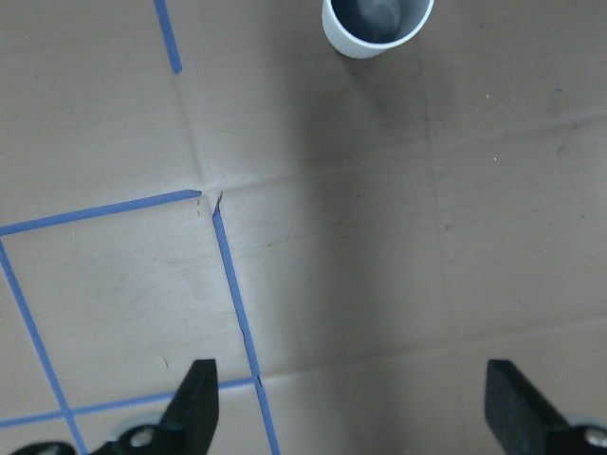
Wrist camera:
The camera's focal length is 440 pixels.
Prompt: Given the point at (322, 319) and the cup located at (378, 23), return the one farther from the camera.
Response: The point at (322, 319).

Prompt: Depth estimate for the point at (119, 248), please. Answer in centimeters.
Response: 48.0 centimeters.

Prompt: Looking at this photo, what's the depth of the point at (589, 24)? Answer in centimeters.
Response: 42.7 centimeters.

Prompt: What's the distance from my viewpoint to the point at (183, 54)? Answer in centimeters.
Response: 42.8 centimeters.

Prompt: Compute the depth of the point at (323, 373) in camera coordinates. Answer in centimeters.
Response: 52.8 centimeters.

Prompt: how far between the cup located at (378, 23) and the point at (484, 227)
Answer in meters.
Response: 0.240 meters.

